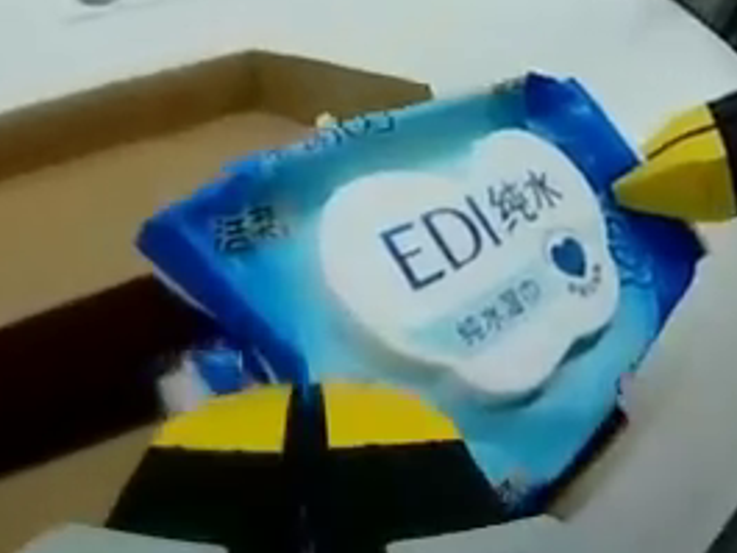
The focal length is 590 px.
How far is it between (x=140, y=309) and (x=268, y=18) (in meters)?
0.318

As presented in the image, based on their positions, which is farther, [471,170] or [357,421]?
[471,170]

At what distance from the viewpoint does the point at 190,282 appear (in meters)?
0.121

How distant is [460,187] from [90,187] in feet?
0.731

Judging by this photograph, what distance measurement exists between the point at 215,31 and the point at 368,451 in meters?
0.408

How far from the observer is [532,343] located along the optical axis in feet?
0.500

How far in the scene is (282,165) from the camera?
0.134 metres

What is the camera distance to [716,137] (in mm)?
173

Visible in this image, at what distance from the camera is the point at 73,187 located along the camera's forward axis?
291 millimetres

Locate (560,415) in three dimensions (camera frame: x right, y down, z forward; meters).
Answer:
(0.052, 0.040, 0.153)

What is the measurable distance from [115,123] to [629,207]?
27.8cm

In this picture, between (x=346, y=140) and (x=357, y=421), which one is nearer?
(x=357, y=421)

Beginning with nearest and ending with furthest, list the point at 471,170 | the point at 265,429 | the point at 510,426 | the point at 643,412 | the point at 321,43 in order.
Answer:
the point at 265,429, the point at 510,426, the point at 471,170, the point at 643,412, the point at 321,43

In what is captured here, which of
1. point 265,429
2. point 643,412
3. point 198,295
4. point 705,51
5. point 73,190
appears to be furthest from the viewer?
point 705,51

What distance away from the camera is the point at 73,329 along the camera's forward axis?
0.204m

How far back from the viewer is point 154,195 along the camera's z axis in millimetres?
298

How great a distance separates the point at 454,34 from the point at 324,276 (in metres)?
0.426

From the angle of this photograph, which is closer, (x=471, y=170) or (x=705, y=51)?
(x=471, y=170)

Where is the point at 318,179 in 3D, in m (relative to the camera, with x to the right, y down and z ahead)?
(-0.012, -0.023, 0.139)

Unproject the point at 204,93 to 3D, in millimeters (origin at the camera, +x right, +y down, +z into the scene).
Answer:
(-102, -112, 340)

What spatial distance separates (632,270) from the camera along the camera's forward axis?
188 mm

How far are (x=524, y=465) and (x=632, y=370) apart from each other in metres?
0.057

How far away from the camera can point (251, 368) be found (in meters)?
0.121
